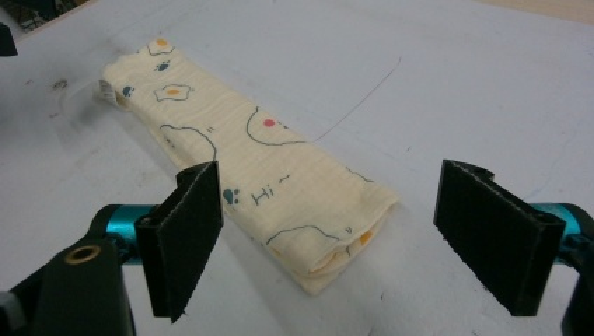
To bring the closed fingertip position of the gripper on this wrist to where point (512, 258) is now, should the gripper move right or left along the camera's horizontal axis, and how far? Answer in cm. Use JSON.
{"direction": "right", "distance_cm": 4.3}

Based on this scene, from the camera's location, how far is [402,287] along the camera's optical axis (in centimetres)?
15.7

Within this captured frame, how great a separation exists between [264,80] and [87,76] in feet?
0.71

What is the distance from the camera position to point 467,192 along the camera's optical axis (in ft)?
0.29

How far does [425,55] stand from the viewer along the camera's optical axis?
0.853 feet

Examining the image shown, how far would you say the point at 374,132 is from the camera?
0.22 metres

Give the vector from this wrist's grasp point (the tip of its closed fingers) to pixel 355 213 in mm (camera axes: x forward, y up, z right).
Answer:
(50, -18, 22)

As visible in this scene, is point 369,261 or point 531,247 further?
point 369,261

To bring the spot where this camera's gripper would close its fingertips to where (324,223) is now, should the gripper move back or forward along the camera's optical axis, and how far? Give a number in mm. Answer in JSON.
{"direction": "forward", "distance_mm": 41}

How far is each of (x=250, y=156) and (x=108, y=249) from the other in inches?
5.40

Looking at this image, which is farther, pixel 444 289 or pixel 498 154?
pixel 498 154

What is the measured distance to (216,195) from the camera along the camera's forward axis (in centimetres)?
9.6

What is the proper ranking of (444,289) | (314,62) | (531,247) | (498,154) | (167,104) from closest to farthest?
(531,247), (444,289), (498,154), (167,104), (314,62)

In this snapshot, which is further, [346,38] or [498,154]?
[346,38]

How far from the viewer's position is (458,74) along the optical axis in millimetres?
240

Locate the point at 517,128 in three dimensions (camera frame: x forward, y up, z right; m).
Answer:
(0.202, 0.026, 0.148)

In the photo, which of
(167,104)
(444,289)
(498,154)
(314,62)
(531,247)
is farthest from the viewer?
(314,62)

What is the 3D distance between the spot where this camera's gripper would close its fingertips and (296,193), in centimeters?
6.4

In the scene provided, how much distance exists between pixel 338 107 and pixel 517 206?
0.18 m

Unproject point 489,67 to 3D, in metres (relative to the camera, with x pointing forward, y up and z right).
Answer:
(0.239, 0.079, 0.152)

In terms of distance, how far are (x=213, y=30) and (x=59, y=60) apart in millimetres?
201

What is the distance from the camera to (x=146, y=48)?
29.9 cm

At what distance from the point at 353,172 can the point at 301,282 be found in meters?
0.07

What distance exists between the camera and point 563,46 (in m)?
0.24

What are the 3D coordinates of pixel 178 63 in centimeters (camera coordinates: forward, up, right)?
(28.3, 9.7, -11.0)

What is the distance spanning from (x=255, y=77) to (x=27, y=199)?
21.3cm

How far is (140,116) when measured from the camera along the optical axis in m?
0.26
